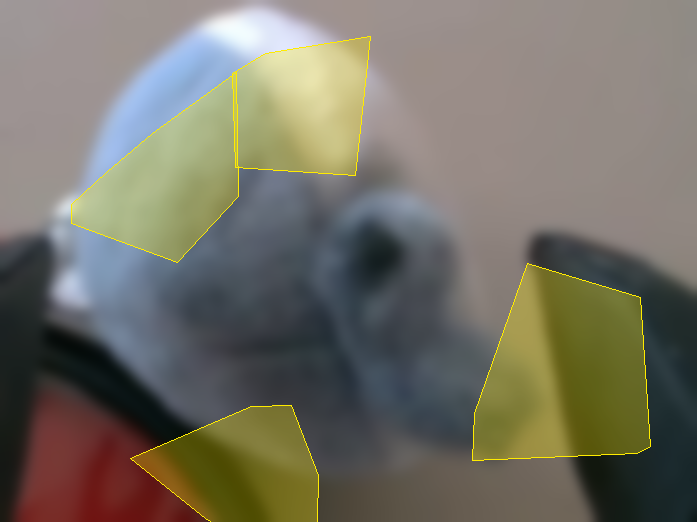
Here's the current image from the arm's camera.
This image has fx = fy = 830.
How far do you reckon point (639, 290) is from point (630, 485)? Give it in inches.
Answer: 0.9 in.
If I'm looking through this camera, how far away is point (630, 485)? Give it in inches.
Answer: 3.9 in.
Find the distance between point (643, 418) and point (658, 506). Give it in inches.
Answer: 0.4 in.
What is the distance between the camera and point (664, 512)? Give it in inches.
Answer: 3.6 in.
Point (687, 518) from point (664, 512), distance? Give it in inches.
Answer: 0.2 in.
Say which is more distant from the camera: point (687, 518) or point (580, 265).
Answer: Point (580, 265).
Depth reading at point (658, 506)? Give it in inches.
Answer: 3.6 in.
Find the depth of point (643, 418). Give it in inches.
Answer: 3.8 in.
